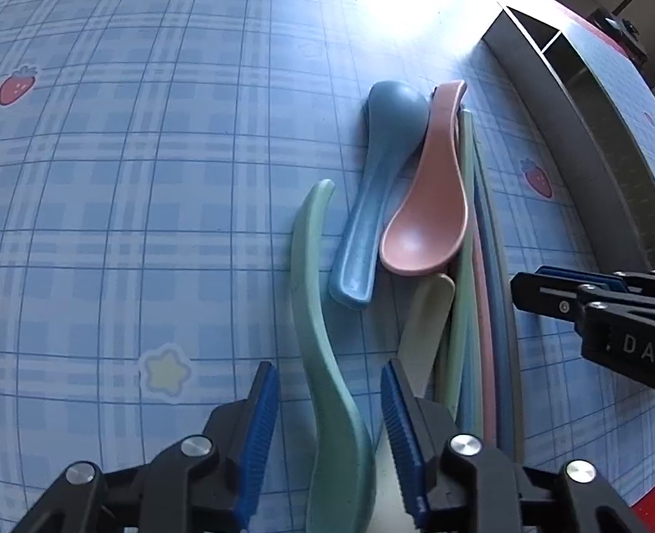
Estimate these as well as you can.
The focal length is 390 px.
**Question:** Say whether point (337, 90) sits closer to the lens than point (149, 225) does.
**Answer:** no

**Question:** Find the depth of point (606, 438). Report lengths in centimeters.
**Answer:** 17.6 centimeters

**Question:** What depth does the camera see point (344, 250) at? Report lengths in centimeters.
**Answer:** 15.7 centimeters

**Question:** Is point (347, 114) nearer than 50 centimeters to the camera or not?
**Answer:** yes

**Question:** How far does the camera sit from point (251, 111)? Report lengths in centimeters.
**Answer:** 18.0 centimeters

